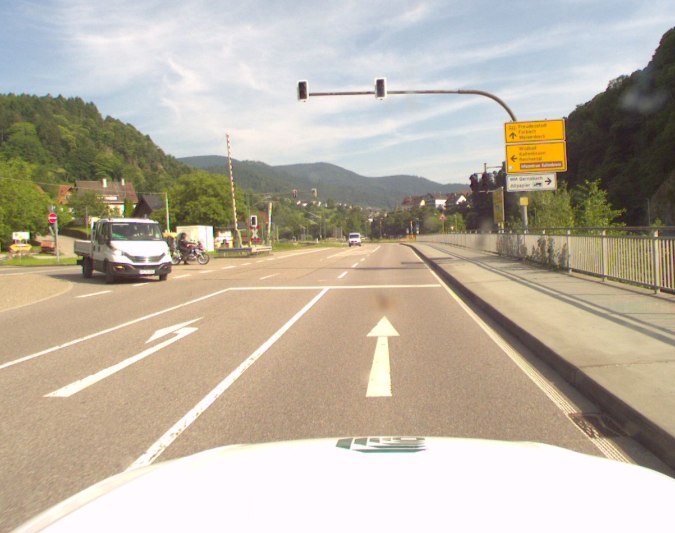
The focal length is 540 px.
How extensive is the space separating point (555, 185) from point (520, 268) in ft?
15.2

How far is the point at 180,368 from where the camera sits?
6.63 metres

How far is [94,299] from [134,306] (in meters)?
2.19

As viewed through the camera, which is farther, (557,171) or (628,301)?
(557,171)

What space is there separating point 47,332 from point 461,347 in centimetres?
690

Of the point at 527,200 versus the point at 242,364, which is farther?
the point at 527,200

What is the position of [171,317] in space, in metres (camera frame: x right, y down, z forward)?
(-3.10, 0.94, 10.70)

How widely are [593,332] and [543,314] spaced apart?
5.22 feet

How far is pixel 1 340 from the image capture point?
8993mm

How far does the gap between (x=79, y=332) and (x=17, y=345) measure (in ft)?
3.86

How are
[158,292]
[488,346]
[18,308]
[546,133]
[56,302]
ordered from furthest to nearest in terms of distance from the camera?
[546,133]
[158,292]
[56,302]
[18,308]
[488,346]

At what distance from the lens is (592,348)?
6.05m

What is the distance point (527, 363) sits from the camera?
20.6ft

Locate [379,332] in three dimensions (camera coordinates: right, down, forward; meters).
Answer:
(0.68, 0.99, 8.46)

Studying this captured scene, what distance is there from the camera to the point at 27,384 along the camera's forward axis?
20.1ft

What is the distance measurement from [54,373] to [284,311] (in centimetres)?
513

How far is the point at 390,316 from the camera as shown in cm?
1015

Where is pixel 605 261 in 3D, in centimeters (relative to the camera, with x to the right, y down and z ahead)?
(603, -13, 1178)

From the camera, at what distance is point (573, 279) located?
12.9m

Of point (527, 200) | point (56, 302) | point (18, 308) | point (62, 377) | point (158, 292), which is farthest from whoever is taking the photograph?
point (527, 200)

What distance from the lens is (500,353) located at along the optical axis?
684cm

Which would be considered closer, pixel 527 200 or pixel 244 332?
pixel 244 332

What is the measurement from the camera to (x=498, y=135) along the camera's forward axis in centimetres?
1972
